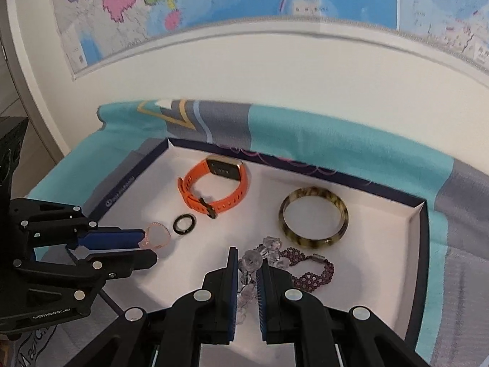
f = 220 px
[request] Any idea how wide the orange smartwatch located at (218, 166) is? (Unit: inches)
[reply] 2.6 inches.
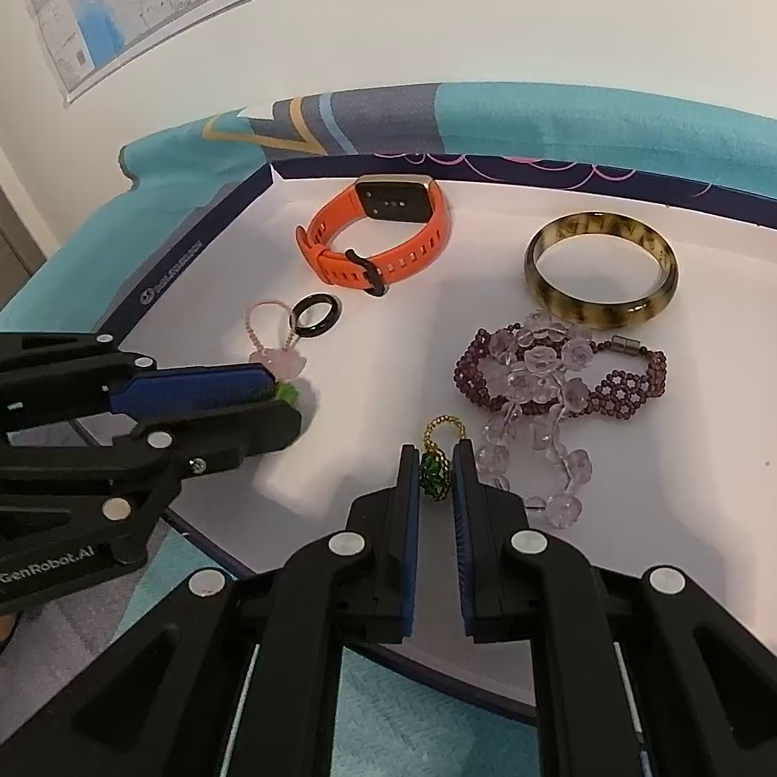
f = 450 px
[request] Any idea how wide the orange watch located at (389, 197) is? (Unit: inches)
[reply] 2.6 inches.
